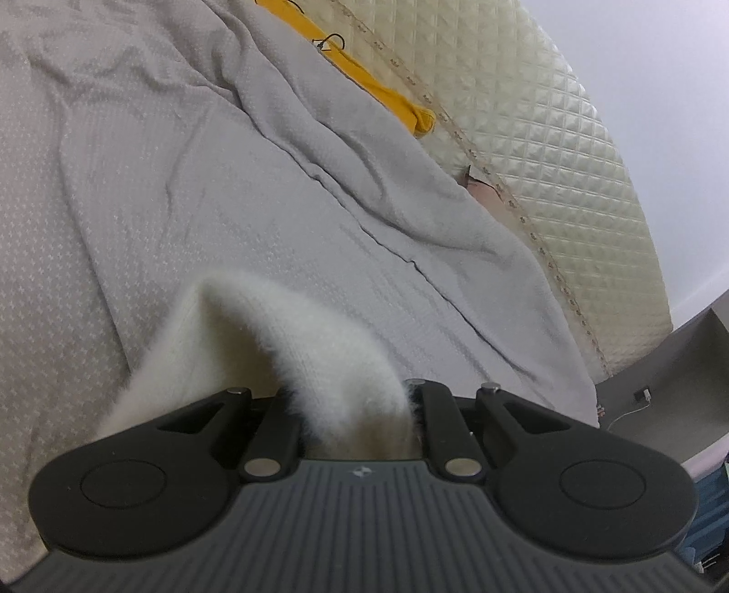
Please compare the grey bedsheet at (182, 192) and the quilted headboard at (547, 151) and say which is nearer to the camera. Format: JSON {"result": "grey bedsheet"}
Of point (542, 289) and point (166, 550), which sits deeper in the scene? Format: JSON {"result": "point (542, 289)"}
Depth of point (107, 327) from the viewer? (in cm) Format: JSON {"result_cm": 13.5}
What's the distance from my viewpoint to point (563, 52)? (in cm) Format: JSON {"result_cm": 61.3}
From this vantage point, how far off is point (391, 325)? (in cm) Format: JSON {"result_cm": 35.3}
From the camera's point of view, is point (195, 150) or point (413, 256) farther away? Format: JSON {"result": "point (413, 256)"}
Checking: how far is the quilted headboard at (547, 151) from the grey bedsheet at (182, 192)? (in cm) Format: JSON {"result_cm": 79.6}
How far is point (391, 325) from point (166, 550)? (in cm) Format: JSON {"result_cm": 32.5}
